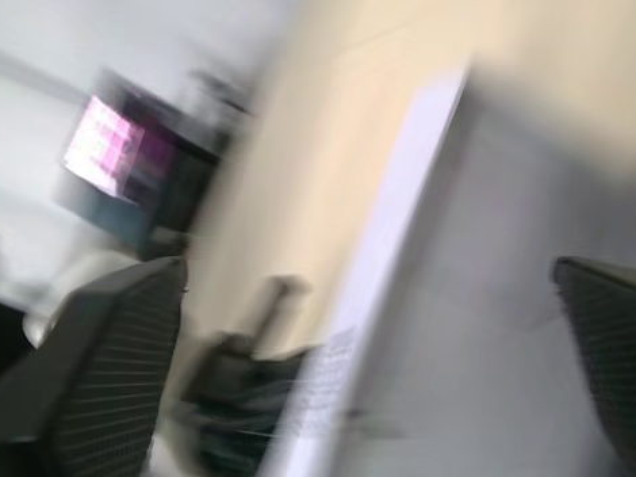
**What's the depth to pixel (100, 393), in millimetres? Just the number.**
67

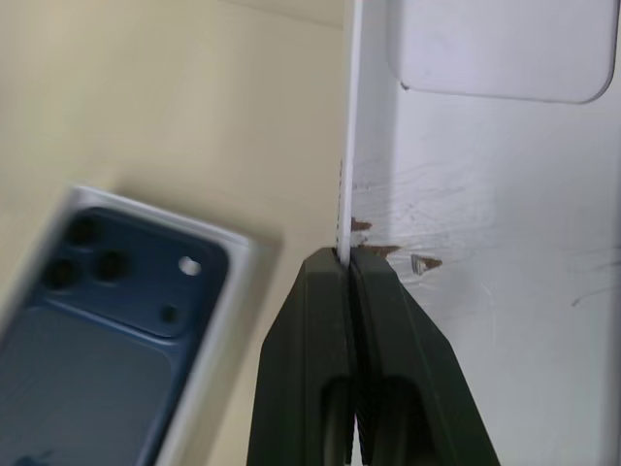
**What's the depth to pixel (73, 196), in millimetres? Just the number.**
189

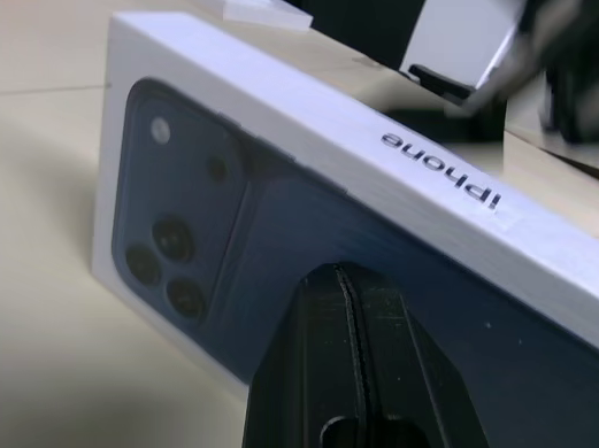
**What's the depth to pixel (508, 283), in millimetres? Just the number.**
89

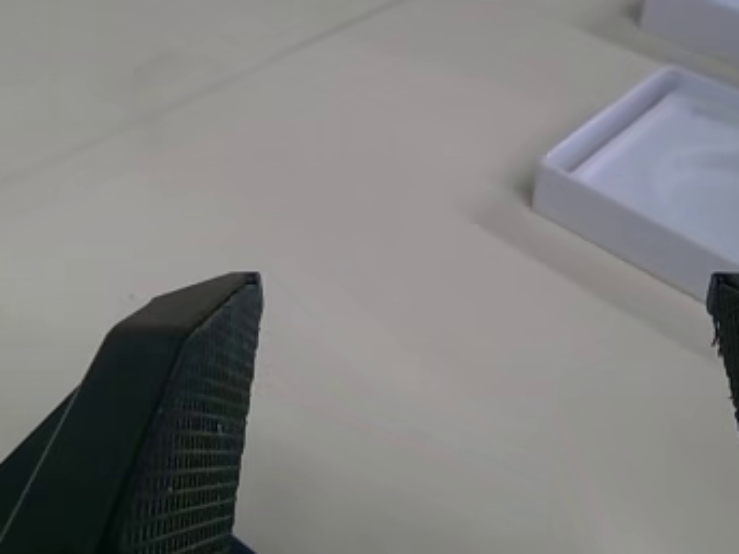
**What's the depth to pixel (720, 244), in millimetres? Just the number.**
273

